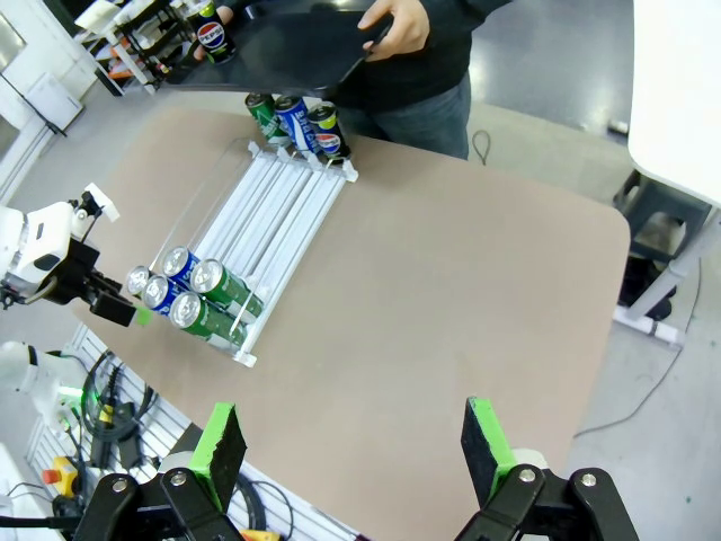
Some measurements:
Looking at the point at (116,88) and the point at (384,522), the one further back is the point at (116,88).
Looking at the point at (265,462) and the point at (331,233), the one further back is the point at (331,233).
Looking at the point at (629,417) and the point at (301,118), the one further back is the point at (629,417).
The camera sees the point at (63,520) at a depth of 48.1 cm.
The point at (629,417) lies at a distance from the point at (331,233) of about 130.4 cm.
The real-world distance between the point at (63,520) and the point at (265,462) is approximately 41.5 cm.
